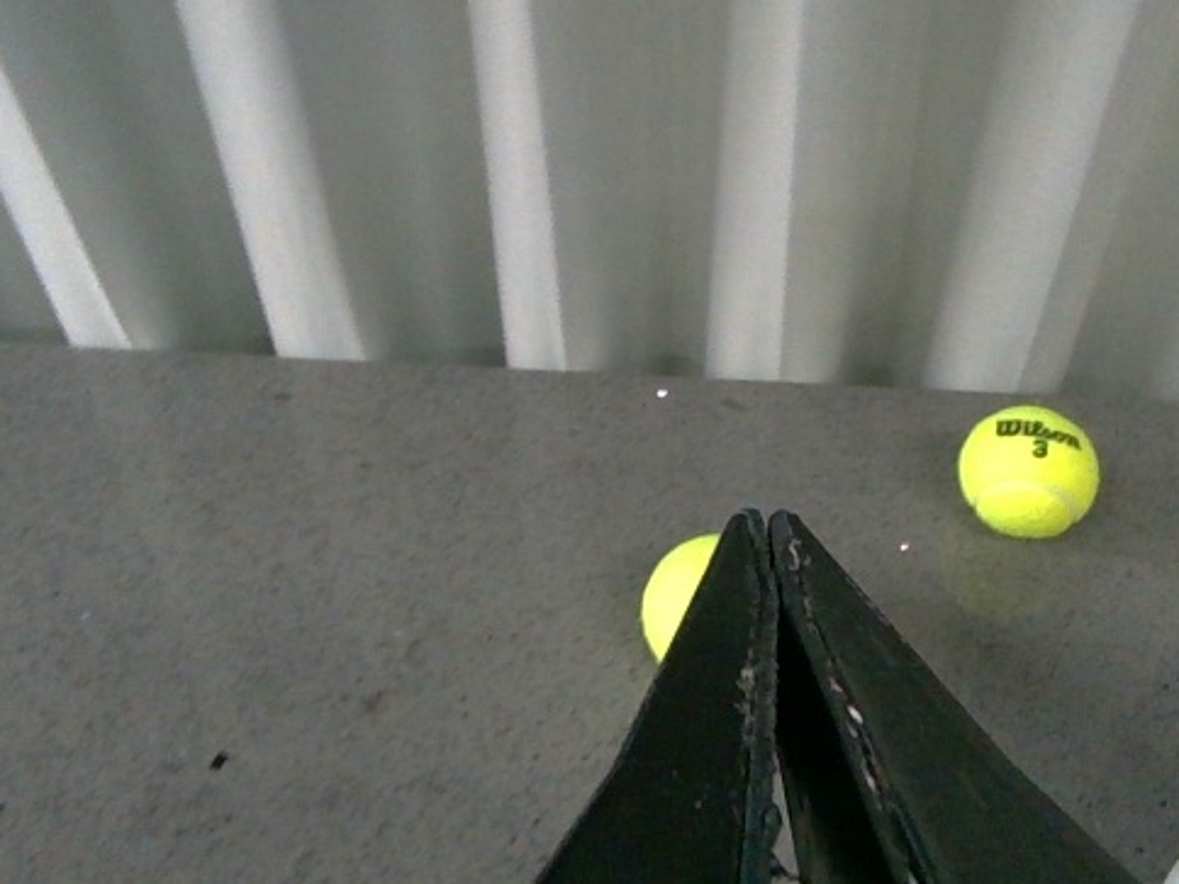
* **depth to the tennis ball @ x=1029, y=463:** 49.0 cm
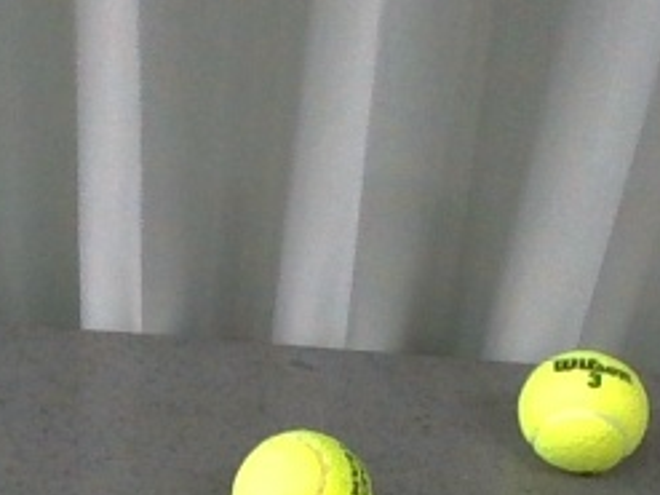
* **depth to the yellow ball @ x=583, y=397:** 58.1 cm
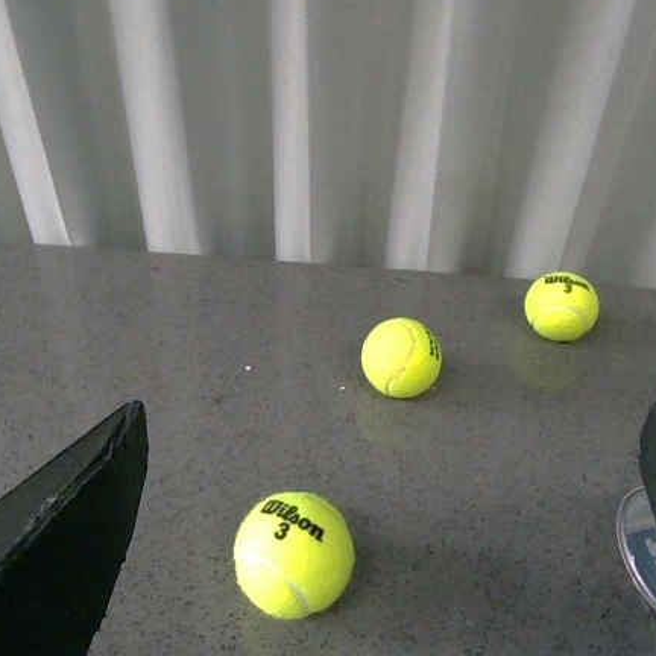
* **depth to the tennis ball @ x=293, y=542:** 32.8 cm
